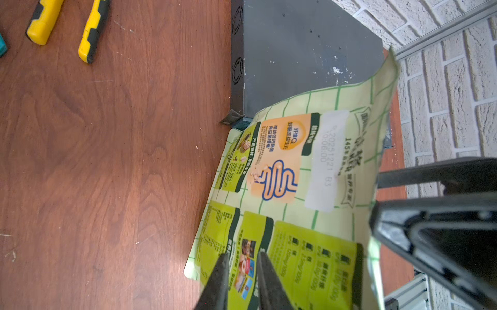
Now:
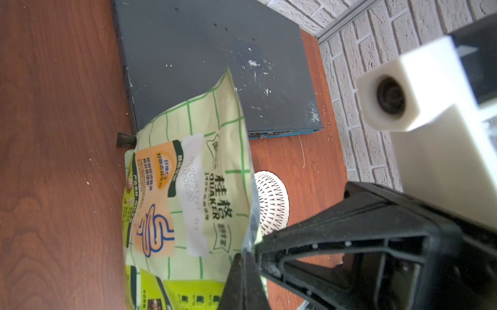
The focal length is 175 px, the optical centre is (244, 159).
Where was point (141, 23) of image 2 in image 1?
[257, 23]
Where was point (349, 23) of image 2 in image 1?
[437, 43]
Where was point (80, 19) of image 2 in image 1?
[210, 17]
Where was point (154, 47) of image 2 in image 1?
[264, 45]
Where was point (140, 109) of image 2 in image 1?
[247, 95]
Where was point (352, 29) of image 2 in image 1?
[440, 49]
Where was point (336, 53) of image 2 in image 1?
[413, 73]
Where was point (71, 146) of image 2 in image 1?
[191, 115]
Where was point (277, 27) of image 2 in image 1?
[361, 39]
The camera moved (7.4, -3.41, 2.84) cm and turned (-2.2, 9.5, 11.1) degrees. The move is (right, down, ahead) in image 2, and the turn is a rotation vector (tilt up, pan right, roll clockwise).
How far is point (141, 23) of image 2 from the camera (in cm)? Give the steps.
Match in image 1: (257, 23)
Lens distortion: small, but non-square pixels can throw off triangulation
Depth by eye ≈ 23.1 cm
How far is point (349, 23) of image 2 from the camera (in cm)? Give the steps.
Match in image 1: (437, 43)
Lens distortion: small, but non-square pixels can throw off triangulation
Depth by eye ≈ 60.1 cm
